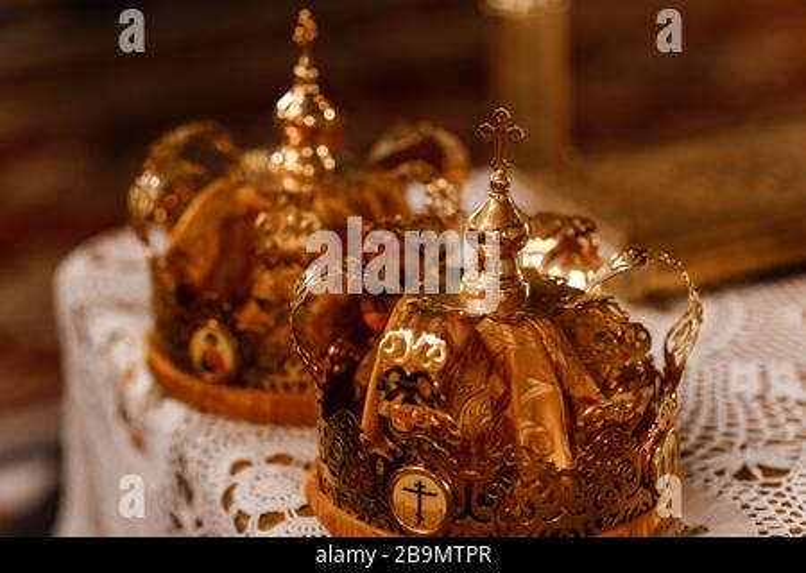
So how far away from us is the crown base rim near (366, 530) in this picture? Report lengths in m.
Roughly 1.171 meters from the viewpoint.

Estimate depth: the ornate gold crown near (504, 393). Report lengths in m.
Maybe 1.142 meters.

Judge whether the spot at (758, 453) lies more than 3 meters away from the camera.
no

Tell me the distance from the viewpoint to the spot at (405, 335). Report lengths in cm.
115.9 centimeters from the camera.

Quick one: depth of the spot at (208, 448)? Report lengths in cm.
Looks like 132.4 centimeters.

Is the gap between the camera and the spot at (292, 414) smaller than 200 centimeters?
yes

